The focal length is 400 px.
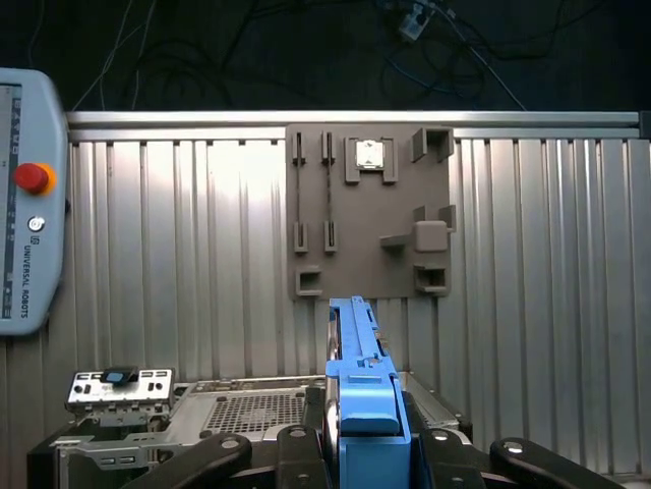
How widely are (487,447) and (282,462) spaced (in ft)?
1.708

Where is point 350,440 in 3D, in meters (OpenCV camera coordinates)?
(0.007, 0.050, 0.105)

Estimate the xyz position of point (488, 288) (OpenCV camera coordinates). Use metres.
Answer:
(0.213, 0.051, 0.523)

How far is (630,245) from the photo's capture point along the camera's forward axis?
1.769 ft

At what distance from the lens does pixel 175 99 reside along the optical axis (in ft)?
4.228

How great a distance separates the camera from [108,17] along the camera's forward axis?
128.0cm

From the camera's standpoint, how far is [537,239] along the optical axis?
20.86 inches

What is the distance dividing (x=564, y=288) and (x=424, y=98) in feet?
3.273

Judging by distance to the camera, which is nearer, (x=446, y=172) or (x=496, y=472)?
(x=496, y=472)

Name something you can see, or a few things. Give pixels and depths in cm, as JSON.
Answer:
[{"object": "teach pendant", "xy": [25, 193], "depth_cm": 44.3}, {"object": "disk", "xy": [359, 392], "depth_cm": 11.1}, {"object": "ribbed table", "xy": [183, 255], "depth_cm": 49.3}, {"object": "grey fixture plate", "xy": [366, 208], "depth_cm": 50.3}, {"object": "small metal bracket", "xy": [121, 388], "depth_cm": 35.6}]

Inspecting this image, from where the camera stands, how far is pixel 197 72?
1295 mm

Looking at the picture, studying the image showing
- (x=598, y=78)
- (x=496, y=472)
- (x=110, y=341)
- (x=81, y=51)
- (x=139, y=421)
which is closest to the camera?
(x=496, y=472)

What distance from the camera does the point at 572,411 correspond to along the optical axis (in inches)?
20.77

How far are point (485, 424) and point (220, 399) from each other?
0.340 meters

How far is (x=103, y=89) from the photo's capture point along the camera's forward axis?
1.271 meters

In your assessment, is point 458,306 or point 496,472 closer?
point 496,472

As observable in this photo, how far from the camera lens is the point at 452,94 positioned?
136.2cm

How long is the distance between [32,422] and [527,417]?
61.5cm
